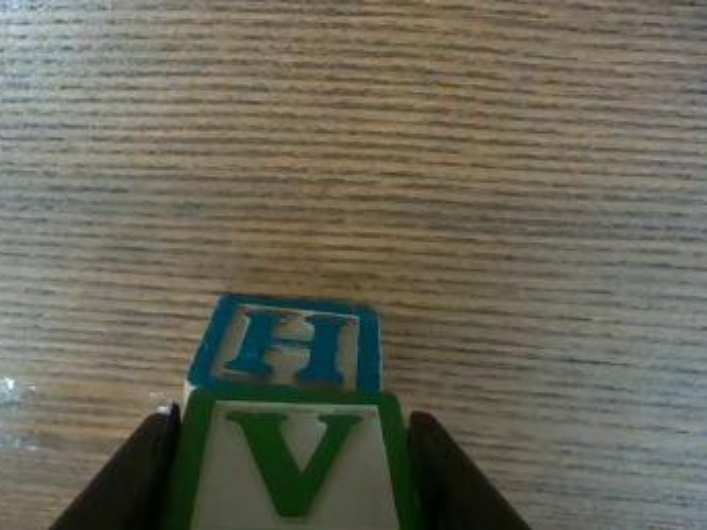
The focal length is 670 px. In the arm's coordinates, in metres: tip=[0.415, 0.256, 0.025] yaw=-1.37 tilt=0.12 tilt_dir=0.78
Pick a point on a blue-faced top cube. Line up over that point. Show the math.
Blue-faced top cube: pixel (290, 344)
Going straight down, the gripper lands at: (303, 325)
Offset right in the image ~ -0.001 m
Offset up in the image ~ 0.006 m, after correcting for the viewing angle (in raw pixels, the point is below the landing spot)
Image right, in the arm's axes = (cos(yaw), sin(yaw)) = (cos(-1.37), sin(-1.37)) = (0.199, -0.980)
Image up, in the arm's axes = (-sin(yaw), cos(yaw)) = (0.980, 0.199)
Move = offset right * image right + offset up * image up = -0.001 * (0.199, -0.980) + 0.006 * (0.980, 0.199) = (0.006, 0.002) m
Goal = tip + move = (0.415, 0.256) + (0.006, 0.002) = (0.421, 0.258) m
Distance to move = sqrt(0.006**2 + 0.002**2) = 0.006 m
Lined up before the move (within 0.02 m)? 0.006 < 0.02, so yes
